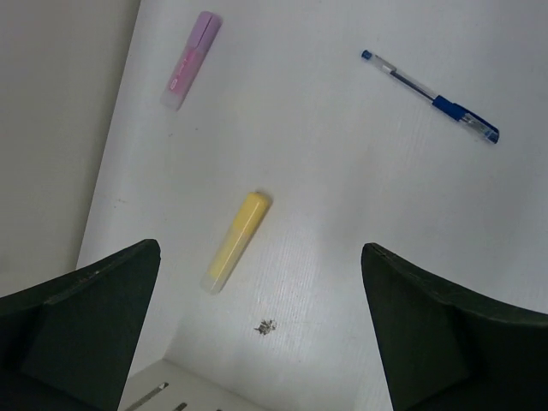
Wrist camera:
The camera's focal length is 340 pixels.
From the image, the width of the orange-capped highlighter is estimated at 2 cm.
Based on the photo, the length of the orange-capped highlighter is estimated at 12 cm.
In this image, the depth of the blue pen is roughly 30 cm.
